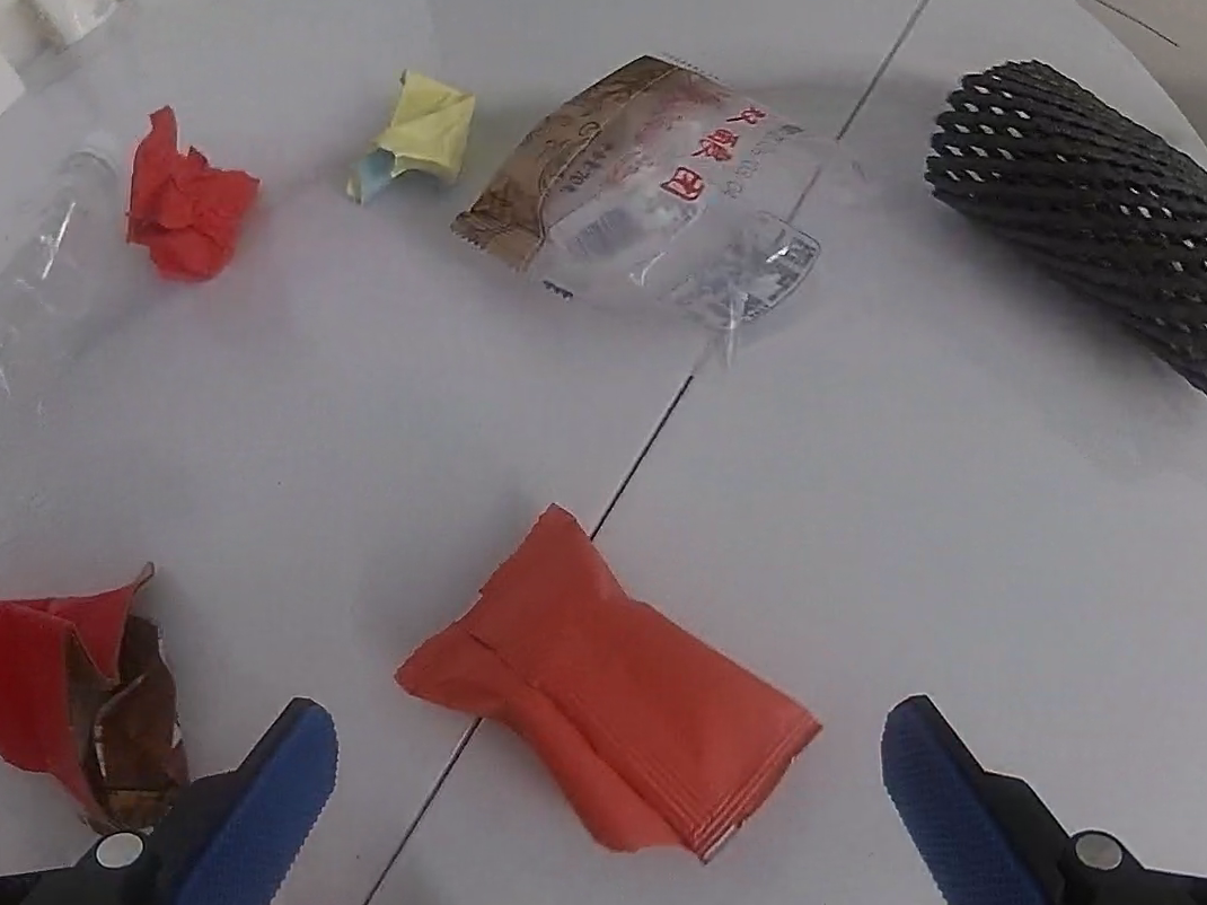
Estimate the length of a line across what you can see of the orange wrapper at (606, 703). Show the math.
Actual size ≈ 4.1 cm
Edges: (549, 773), (673, 623)
Size in the image = √((673 - 549)² + (773 - 623)²) = 195 px
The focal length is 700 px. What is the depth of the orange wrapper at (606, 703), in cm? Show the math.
Distance = focal length · actual size / size in the image = 700 · 4.1 / 195 = 14.7 cm
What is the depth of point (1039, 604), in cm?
15.7
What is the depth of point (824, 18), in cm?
26.8
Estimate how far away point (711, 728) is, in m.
0.135
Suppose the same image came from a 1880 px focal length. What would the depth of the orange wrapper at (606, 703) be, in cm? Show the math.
Distance = focal length · actual size / size in the image = 1880 · 4.1 / 195 = 39.5 cm
